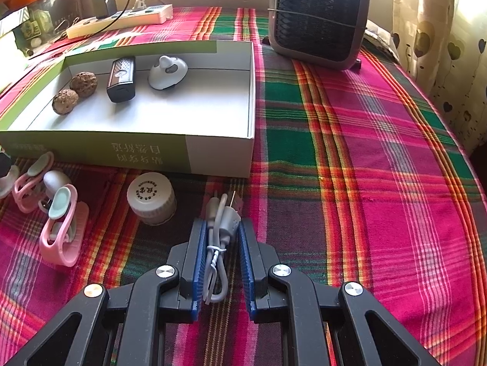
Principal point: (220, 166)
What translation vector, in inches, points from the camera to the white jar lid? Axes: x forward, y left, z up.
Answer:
(4.9, 1.5, -0.7)
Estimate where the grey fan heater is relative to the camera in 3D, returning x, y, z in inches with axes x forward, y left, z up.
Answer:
(8.0, -4.4, 6.7)
